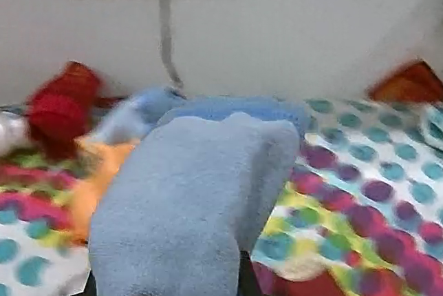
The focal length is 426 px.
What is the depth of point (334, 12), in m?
0.37
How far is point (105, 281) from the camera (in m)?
0.09
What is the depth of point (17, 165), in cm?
36.8
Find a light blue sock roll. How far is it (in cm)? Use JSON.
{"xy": [186, 218], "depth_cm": 9.9}
